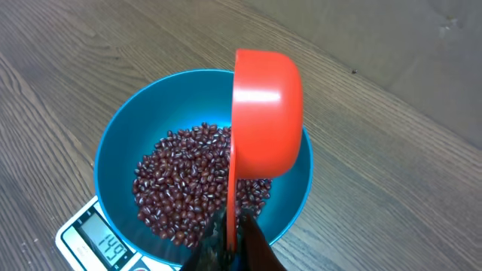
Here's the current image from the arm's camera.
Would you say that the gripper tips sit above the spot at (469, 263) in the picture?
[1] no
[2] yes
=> [2] yes
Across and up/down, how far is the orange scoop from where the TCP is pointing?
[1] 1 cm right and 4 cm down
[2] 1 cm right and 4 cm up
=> [2] 1 cm right and 4 cm up
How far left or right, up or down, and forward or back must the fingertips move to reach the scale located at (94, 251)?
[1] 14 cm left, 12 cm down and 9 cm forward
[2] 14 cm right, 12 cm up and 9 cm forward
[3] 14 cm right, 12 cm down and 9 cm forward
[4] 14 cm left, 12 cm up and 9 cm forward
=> [1] 14 cm left, 12 cm down and 9 cm forward
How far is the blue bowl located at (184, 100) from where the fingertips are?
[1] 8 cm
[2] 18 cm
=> [2] 18 cm
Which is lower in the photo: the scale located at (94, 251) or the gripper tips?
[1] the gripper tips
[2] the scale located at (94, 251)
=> [2] the scale located at (94, 251)
